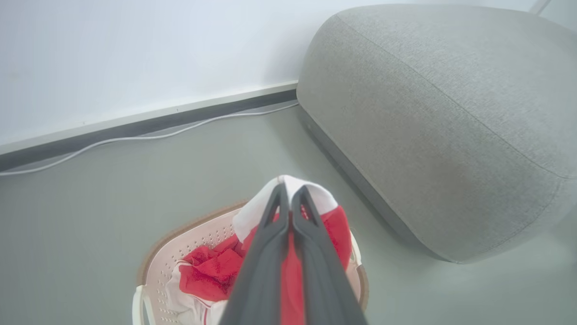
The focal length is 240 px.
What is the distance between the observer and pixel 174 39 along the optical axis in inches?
20.74

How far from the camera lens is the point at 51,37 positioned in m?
0.415

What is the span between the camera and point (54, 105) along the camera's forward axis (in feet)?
1.626

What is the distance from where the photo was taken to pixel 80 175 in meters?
0.543

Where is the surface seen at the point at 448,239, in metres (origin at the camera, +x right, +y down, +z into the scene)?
(0.277, 0.132, 0.387)

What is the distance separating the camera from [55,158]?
0.557 m

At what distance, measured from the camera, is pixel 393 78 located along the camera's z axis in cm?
40.6

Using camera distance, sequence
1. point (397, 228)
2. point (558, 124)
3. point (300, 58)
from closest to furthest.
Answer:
point (558, 124) → point (397, 228) → point (300, 58)

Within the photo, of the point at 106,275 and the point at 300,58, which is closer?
the point at 106,275

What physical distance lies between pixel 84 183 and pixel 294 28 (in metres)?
0.651

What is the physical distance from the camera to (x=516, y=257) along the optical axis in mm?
562

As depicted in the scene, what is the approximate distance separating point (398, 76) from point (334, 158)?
284 mm

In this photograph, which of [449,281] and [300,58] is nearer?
[449,281]

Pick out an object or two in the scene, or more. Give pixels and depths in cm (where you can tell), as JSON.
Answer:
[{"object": "clothing", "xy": [334, 231]}, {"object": "basket", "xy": [179, 244], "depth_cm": 35.8}]

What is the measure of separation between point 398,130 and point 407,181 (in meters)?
0.093

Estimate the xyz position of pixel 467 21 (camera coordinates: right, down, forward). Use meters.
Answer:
(0.393, -0.311, 0.499)

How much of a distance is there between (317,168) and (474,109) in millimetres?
396

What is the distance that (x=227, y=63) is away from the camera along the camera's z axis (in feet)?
2.084
